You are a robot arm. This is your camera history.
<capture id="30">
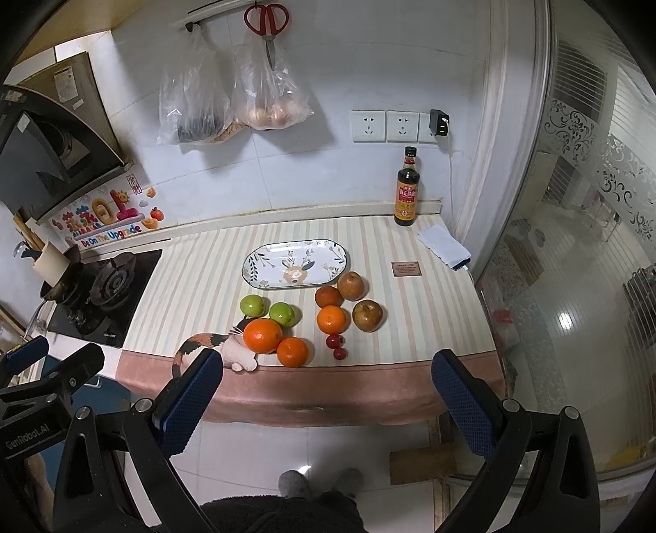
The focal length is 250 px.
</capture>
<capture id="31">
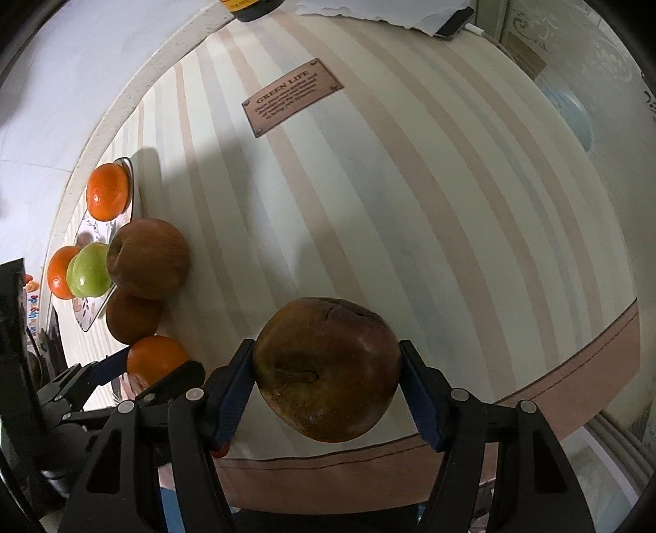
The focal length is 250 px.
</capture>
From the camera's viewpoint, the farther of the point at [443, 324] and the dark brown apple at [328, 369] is the point at [443, 324].
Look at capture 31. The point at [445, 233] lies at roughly 12.5 centimeters from the camera.
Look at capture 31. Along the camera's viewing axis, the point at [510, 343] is 11.3 centimeters out.
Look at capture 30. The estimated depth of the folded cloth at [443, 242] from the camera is 66.2 centimeters.
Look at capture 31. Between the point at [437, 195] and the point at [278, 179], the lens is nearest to the point at [437, 195].
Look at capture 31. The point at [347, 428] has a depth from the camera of 8.2 centimeters.
